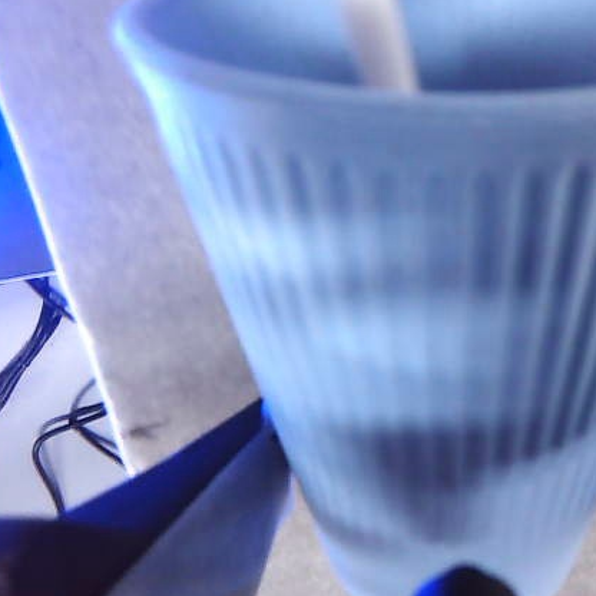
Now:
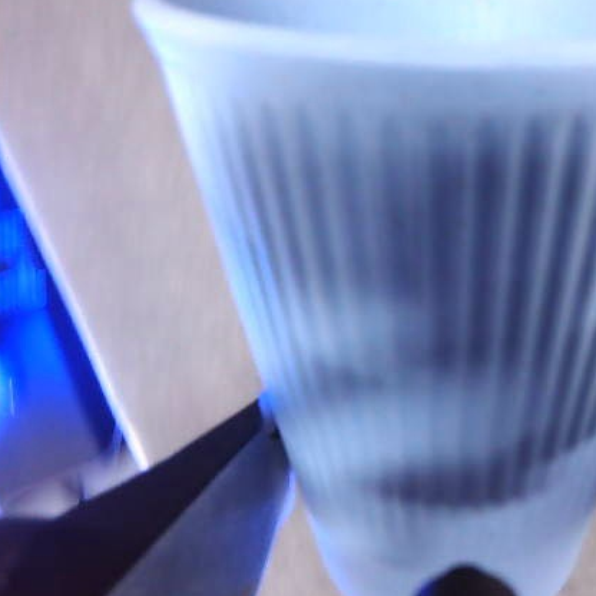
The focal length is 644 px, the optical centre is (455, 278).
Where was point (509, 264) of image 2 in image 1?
moved
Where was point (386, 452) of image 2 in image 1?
moved
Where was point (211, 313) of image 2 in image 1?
hidden
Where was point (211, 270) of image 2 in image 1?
hidden
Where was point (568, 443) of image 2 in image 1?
moved
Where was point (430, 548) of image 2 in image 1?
moved
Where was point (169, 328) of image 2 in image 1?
[163, 203]
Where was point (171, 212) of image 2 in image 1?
hidden
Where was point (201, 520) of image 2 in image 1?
on the gripper
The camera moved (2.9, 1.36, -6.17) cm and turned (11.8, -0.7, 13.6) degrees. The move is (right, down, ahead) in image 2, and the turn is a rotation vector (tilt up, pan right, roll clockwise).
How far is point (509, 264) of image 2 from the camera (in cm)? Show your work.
Same point in image 1: it moved, so can't triangulate
Estimated depth ≈ 6.6 cm
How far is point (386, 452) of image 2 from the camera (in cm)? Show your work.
Same point in image 1: it moved, so can't triangulate
Estimated depth ≈ 8.6 cm
